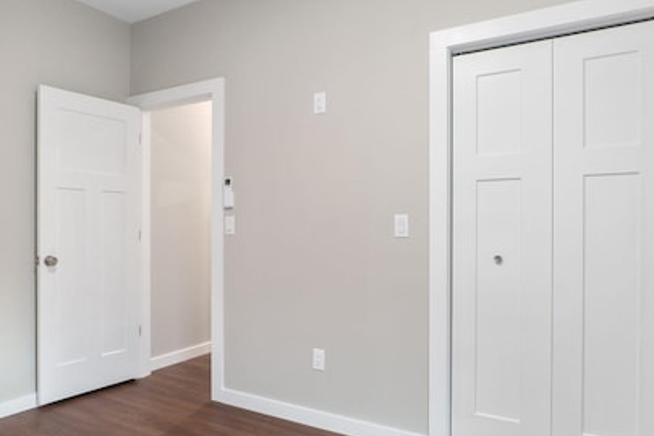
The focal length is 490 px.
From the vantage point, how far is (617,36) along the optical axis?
2.21 metres

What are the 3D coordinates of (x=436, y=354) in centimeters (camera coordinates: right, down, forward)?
(54, 68, 249)

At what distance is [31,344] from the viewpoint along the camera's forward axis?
2971 mm

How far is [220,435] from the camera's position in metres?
2.65

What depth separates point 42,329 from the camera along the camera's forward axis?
296 cm

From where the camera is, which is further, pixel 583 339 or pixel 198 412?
pixel 198 412

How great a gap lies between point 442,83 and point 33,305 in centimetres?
281

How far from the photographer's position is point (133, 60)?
3.69 metres

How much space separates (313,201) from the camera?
9.41 feet

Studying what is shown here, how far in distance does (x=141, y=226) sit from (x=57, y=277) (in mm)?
772

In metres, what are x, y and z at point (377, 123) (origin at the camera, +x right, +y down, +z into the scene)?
(0.26, -0.51, 2.67)

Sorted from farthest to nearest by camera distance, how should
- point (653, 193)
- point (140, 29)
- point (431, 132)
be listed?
point (140, 29)
point (431, 132)
point (653, 193)

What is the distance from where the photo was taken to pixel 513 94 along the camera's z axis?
94.8 inches

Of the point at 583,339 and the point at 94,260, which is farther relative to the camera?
the point at 94,260

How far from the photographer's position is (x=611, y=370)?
86.5 inches

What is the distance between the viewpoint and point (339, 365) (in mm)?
2772

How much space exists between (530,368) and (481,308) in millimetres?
337

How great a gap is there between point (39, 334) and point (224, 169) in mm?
1589

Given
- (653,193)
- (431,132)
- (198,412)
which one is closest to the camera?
(653,193)

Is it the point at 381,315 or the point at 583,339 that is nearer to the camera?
the point at 583,339

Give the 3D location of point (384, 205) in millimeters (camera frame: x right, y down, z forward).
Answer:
(298, -69, 2651)

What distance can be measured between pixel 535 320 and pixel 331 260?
107cm

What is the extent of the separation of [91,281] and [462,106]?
263cm
